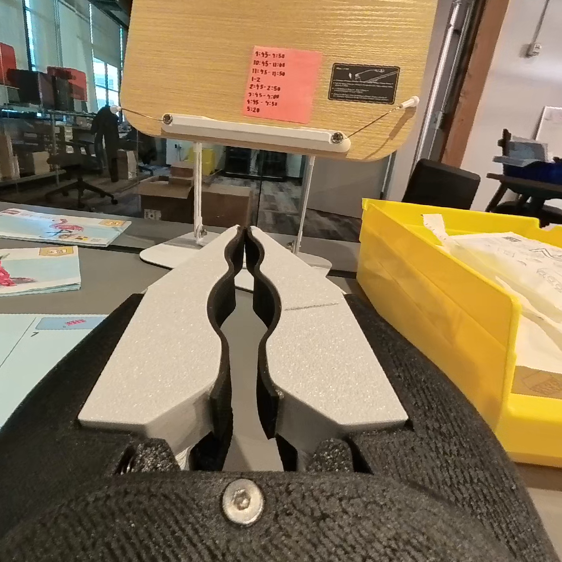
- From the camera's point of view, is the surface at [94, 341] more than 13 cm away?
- No.
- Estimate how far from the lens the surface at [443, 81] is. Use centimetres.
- ~405.9 cm.
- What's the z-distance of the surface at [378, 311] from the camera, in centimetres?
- ~37.3 cm.
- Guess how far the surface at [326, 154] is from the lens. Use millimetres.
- ~389 mm.
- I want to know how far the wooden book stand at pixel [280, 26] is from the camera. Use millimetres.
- ~372 mm.
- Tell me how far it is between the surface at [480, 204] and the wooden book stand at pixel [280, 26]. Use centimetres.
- ~475.6 cm.
